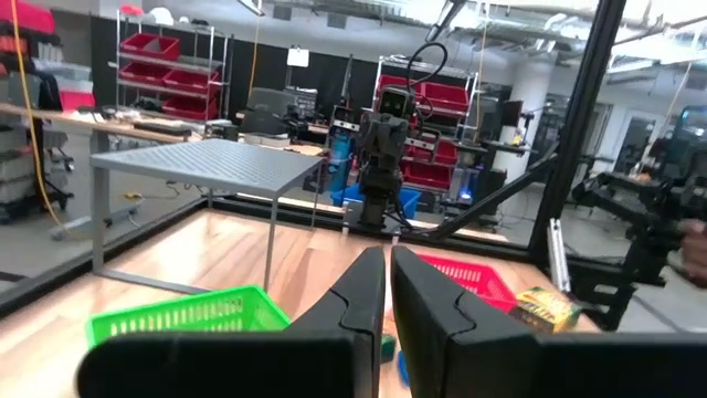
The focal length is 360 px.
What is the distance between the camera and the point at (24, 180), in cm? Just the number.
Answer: 232.6
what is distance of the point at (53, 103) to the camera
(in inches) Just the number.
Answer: 81.8
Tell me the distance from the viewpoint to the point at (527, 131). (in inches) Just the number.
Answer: 161.1
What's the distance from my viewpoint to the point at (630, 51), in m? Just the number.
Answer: 3.720
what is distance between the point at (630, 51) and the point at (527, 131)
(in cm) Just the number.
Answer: 124.8
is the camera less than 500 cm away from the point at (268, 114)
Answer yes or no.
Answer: yes
